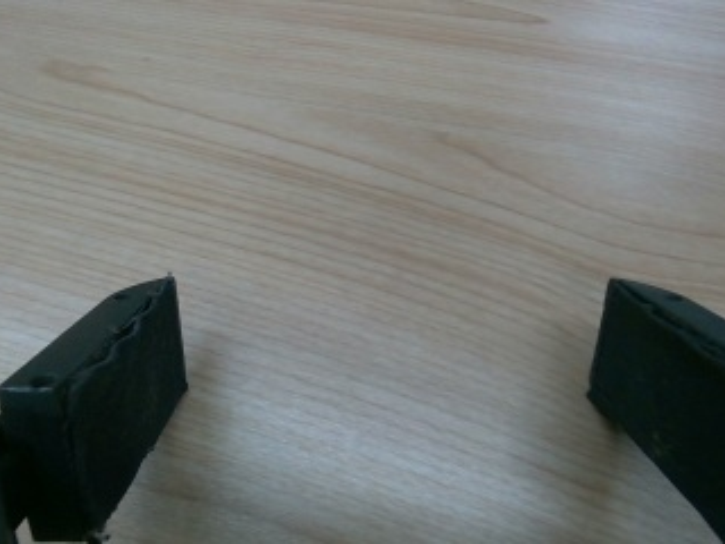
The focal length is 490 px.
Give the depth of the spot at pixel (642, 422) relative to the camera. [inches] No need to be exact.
3 inches.

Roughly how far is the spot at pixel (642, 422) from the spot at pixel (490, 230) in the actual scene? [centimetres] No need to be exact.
6 centimetres.

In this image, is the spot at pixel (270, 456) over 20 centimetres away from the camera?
No.

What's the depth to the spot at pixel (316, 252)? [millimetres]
114 millimetres.

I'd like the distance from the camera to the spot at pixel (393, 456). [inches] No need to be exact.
4 inches.

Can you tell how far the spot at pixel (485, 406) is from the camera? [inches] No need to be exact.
4 inches.

